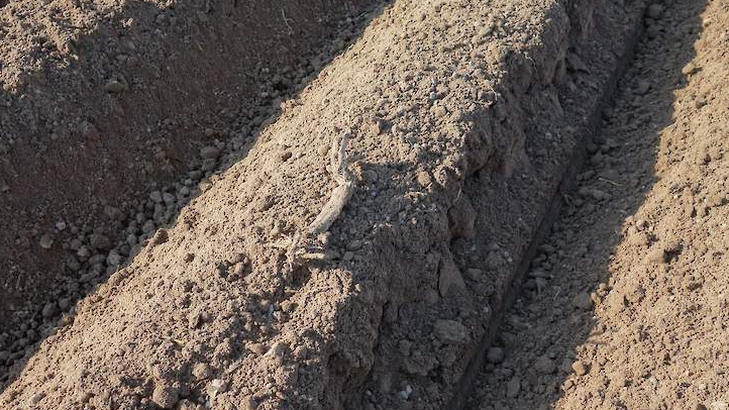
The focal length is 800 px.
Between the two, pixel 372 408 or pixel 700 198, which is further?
pixel 700 198

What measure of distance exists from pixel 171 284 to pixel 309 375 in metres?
0.88

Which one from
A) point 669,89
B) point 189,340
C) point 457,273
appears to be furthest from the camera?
point 669,89

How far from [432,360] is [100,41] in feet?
9.50

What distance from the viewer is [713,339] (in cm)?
384

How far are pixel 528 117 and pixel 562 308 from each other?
49.7 inches

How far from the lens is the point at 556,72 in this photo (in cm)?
528

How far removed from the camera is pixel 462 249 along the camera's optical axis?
14.5ft

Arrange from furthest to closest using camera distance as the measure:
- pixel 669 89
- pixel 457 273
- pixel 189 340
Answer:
pixel 669 89 > pixel 457 273 > pixel 189 340

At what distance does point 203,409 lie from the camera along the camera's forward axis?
3.41 meters

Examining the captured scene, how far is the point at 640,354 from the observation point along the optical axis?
12.9 ft

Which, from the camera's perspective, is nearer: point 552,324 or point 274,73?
point 552,324

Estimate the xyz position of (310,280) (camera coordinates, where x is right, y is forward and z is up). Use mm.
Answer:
(-260, 3809, -361)

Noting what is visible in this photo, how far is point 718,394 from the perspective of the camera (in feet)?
12.0

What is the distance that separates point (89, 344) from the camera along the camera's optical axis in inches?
150

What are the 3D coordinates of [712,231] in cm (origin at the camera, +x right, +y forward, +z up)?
(183, 429, -14)

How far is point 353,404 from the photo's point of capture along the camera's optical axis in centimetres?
379

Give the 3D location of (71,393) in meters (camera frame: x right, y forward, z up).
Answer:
(-1.31, 3.51, -0.84)

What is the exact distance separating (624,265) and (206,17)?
313 centimetres

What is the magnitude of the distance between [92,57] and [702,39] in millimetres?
4168

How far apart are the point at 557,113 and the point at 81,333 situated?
3.16 metres

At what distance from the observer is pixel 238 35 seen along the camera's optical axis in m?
5.54
